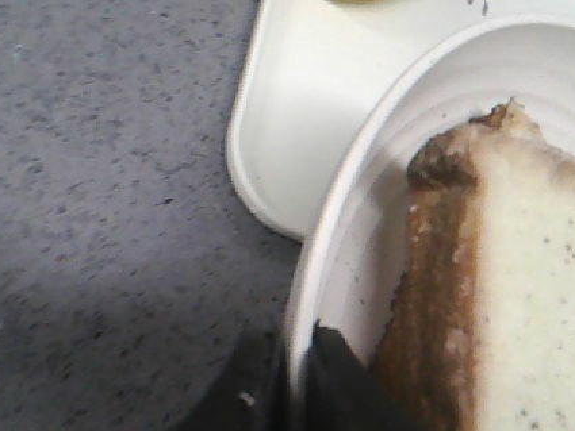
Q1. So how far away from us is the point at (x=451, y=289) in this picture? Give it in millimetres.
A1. ~130 millimetres

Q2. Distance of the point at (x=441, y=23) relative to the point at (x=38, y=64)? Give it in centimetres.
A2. ~22.2 centimetres

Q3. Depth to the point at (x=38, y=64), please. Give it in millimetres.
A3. ~228 millimetres

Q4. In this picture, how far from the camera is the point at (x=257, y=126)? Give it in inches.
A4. ~10.6 inches

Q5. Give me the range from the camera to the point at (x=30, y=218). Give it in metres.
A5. ~0.210 metres

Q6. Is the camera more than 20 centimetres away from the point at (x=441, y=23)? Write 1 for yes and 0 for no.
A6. 1

